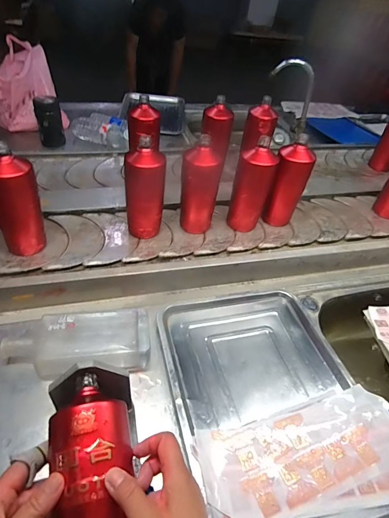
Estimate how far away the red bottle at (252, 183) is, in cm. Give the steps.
Edge pixels: (266, 135), (238, 232)
True size ≈ 22.4 cm
Size in pixels = √((266 - 238)² + (232 - 135)²) = 101 px
Focal length ≈ 320 px
Distance from the camera = focal length × true size / size in pixels = 320 × 22.4 / 101 = 71.0 cm
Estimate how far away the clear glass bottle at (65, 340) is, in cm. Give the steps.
Edge pixels: (0, 352), (150, 339)
True size ≈ 24.0 cm
Size in pixels = √((150 - 0)² + (352 - 339)²) = 151 px
Distance from the camera = focal length × true size / size in pixels = 320 × 24.0 / 151 = 50.9 cm
